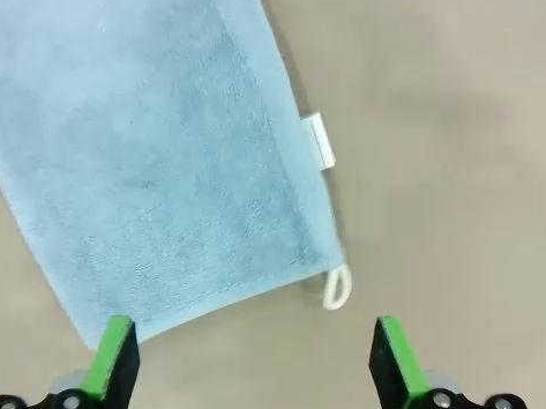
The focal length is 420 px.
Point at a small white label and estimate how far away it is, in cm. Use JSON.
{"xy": [314, 126], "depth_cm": 22.6}
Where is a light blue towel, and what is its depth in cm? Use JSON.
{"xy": [119, 62], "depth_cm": 21.0}
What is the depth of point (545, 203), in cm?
24.9
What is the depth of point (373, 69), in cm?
22.1
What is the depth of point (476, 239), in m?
0.251
